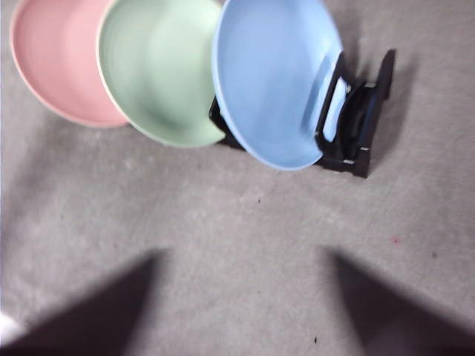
Distance from the fingertips to the black rack at column 346, row 153: 29 centimetres.
Reaching the green plate at column 154, row 42 means the fingers travel 11 centimetres to the left, 8 centimetres up and 34 centimetres forward.
The left/right displacement of the blue plate at column 277, row 48 relative to the tool tip is 4 centimetres to the right.
The gripper's remaining advance to be level with the blue plate at column 277, row 48 is 28 centimetres.
To line the gripper up with the blue plate at column 277, row 48 in its own frame, it must move 7 centimetres up.
